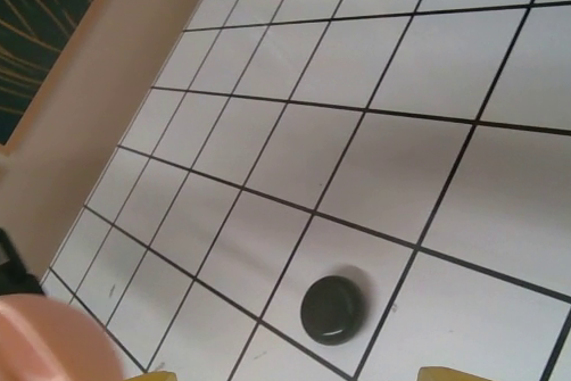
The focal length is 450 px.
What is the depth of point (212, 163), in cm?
49.6
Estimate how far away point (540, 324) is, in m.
0.246
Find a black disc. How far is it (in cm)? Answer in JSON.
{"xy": [331, 308], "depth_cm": 31.2}
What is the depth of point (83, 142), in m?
0.684
